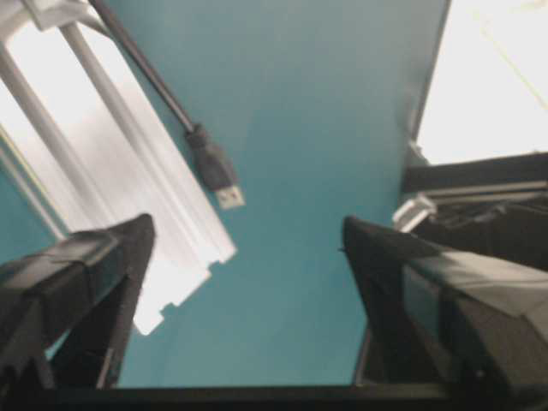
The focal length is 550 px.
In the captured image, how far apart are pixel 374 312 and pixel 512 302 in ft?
0.190

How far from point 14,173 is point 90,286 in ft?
0.427

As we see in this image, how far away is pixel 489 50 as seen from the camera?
488mm

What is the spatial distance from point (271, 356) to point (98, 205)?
14.1cm

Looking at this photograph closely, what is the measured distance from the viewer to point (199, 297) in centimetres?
28.1

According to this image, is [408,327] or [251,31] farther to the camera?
[251,31]

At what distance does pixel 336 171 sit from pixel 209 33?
0.121 m

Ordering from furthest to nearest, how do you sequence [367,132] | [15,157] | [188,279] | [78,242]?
[367,132] > [188,279] > [15,157] > [78,242]

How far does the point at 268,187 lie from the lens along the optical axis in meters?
0.317

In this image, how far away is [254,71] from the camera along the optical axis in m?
0.312

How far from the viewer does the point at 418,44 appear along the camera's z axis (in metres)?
0.414

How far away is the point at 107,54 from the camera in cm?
22.8

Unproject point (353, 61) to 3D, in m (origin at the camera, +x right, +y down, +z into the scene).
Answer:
(0.061, -0.095, 0.368)

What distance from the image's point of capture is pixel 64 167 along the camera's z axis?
0.217 m

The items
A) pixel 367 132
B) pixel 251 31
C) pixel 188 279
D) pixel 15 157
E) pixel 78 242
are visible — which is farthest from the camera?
pixel 367 132

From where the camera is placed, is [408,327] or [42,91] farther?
[42,91]

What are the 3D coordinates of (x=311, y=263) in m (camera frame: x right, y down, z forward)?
(0.029, 0.038, 0.336)

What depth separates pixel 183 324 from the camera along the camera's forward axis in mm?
273

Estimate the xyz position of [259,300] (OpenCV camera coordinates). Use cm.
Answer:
(-0.2, 5.5, 30.7)

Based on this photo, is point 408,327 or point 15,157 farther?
point 15,157

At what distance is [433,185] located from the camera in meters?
0.385

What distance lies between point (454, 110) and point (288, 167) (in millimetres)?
188

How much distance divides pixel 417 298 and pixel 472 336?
0.076ft
